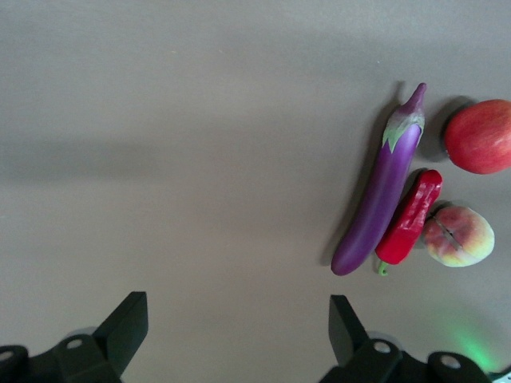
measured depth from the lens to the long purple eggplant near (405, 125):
31 cm
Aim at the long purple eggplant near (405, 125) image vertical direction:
up
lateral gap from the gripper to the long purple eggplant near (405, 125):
right: 16 cm
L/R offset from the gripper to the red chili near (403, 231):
right: 19 cm
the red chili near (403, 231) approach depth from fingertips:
23 cm
